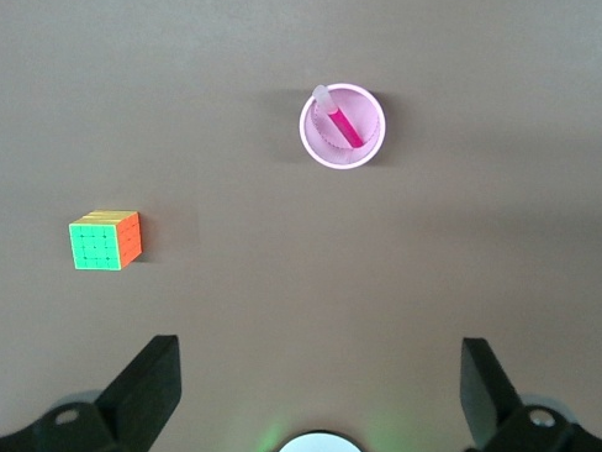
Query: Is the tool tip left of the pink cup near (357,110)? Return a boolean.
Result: true
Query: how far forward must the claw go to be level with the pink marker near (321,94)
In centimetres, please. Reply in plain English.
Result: In the gripper's forward direction, the gap from the tips to the pink marker near (321,94) measures 33.7 centimetres.
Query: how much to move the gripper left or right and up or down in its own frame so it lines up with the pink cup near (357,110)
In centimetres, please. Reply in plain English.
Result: In the gripper frame, pointing the fingers straight at the pink cup near (357,110) calls for a shift of 1.6 centimetres to the right and 11.8 centimetres up.
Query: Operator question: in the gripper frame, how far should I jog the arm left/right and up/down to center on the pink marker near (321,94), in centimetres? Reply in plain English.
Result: In gripper coordinates, pointing the fingers straight at the pink marker near (321,94) calls for a shift of 2.1 centimetres to the left and 12.8 centimetres up.
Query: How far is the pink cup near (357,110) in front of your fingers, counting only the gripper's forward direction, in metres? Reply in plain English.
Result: The axial distance from the jaws to the pink cup near (357,110) is 0.434 metres.
